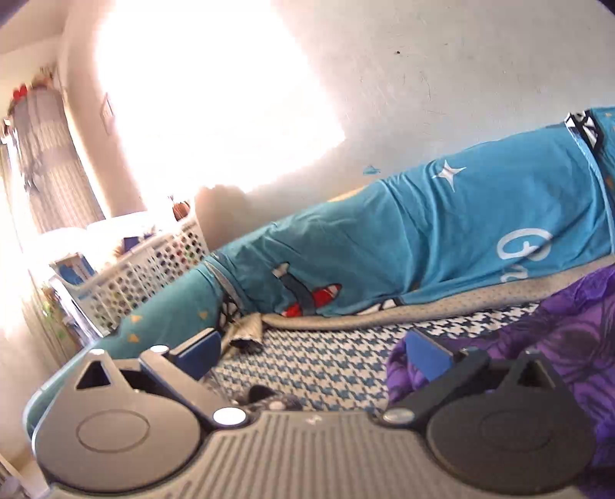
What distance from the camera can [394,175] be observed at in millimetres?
384

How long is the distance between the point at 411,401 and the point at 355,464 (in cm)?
2.7

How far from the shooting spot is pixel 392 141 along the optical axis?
409 millimetres

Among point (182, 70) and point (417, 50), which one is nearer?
point (417, 50)

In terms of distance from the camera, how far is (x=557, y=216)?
0.238m

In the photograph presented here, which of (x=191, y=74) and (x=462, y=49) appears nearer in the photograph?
(x=462, y=49)

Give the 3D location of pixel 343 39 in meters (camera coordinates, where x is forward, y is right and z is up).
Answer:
(0.350, 0.047, 0.360)

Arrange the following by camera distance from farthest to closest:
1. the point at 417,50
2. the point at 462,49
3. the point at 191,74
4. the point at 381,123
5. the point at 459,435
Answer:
1. the point at 191,74
2. the point at 381,123
3. the point at 417,50
4. the point at 462,49
5. the point at 459,435

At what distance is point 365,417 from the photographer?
60mm

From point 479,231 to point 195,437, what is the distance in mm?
356

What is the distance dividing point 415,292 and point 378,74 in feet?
1.086

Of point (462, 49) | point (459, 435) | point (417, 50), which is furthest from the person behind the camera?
point (417, 50)

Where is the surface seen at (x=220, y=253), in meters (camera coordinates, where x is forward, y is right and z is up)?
(0.634, -0.216, 0.028)

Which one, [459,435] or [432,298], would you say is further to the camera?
[432,298]

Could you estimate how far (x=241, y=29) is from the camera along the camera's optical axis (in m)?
0.410

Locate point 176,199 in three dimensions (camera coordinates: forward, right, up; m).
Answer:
(0.651, -0.348, 0.167)

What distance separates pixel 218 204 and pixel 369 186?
421 millimetres

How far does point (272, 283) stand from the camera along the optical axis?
0.551 m

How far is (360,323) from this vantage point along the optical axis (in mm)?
401

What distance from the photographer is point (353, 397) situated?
0.957 feet

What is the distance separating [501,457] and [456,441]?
11 mm

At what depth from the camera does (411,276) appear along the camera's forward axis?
38.1 cm

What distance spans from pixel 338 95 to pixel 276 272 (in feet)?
1.104
